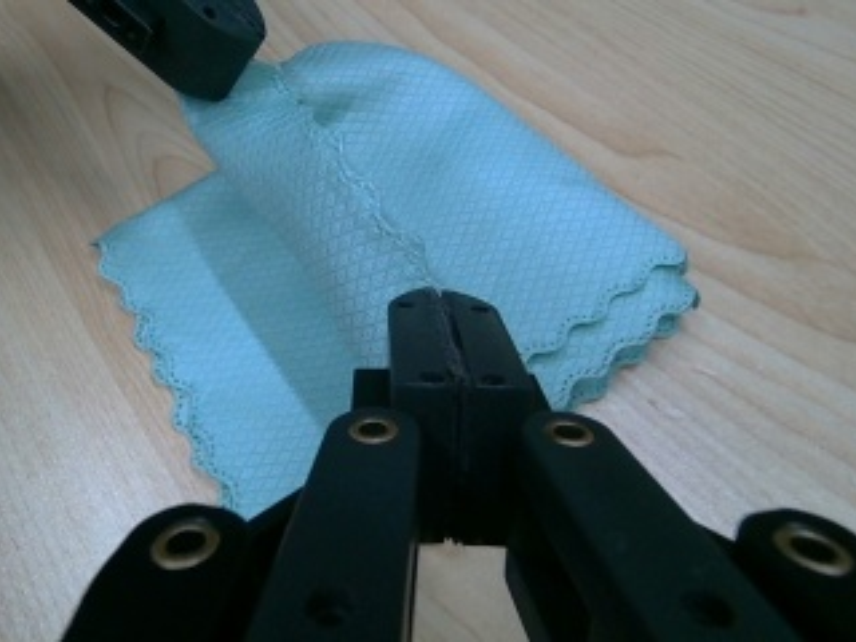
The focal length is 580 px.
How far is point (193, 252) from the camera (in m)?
0.174
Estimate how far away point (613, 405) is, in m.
0.141
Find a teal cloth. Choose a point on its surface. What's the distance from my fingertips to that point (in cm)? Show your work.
Where the fingertips would meet: at (435, 354), depth ~ 11.2 cm
Teal cloth: at (533, 236), depth ~ 14.3 cm
Forward = object depth - fingertip depth = 14.3 - 11.2 = 3.1 cm
Right of the fingertips ~ 2.7 cm
Down from the fingertips ~ -2.7 cm
Total distance = sqrt(forward**2 + right**2 + down**2) = sqrt(3.1**2 + 2.7**2 + (-2.7)**2) = 4.9 cm
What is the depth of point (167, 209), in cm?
18.0
